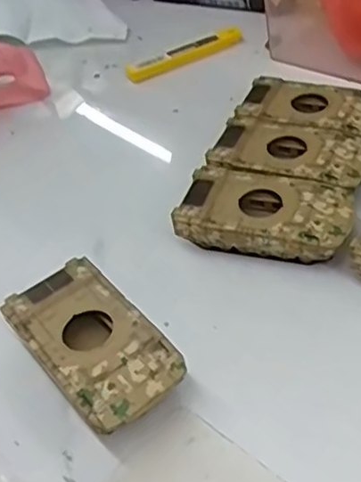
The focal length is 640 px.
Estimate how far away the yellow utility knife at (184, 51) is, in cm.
52.6
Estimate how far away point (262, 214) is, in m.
0.35
